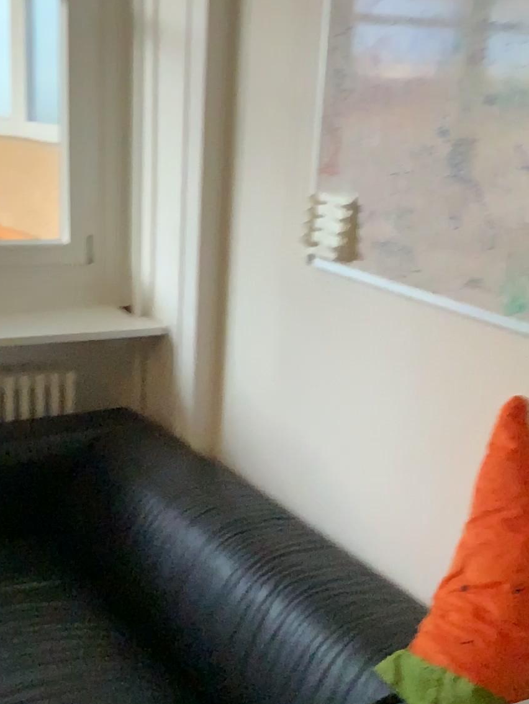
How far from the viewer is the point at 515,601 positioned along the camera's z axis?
1.55m

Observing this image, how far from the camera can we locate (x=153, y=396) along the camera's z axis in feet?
10.4

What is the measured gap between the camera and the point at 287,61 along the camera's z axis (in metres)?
2.30

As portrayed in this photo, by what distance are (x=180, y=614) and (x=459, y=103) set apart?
4.01 feet

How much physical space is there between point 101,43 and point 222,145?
1.06 meters

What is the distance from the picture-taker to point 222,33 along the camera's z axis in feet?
8.19

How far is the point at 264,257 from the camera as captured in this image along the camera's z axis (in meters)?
2.46

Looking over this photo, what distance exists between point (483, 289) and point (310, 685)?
785 mm

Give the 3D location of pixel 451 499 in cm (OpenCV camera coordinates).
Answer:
(36, 28, 190)

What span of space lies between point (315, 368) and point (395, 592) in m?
0.58

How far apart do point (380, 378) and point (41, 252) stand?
56.3 inches

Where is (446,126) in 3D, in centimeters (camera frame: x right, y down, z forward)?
(32, -40, 180)

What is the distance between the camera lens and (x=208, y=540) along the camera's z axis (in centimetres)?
216

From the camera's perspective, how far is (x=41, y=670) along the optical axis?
77.4 inches

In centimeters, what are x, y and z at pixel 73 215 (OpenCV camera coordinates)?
(-69, -49, 357)

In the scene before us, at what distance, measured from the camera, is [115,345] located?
3.07 meters

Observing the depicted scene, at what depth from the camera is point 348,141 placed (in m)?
2.09
